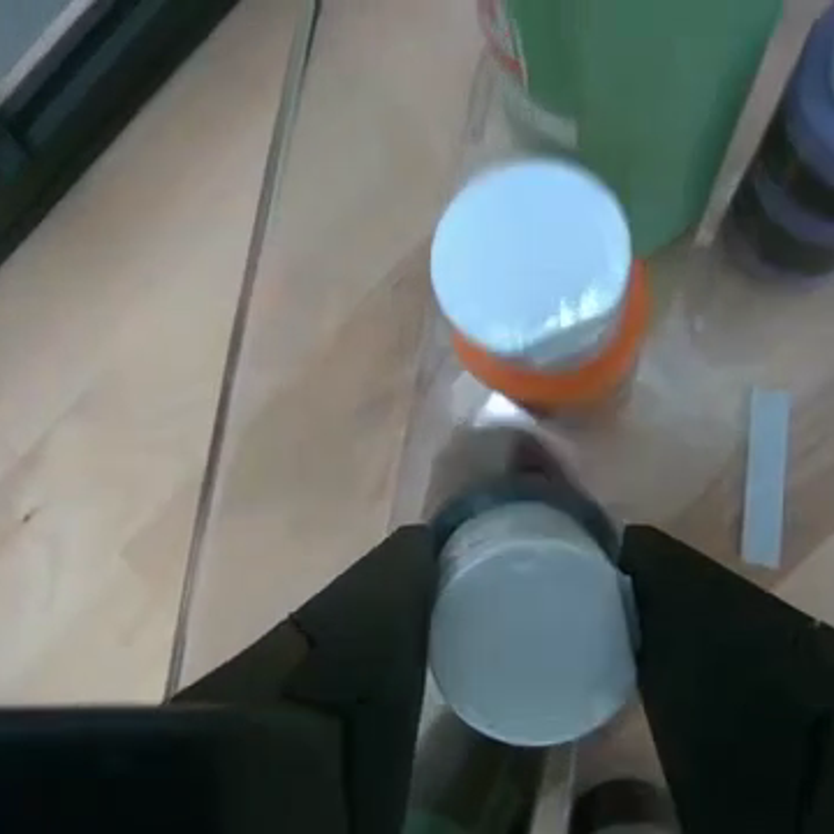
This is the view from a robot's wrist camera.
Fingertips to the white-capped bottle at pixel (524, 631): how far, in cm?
2.1
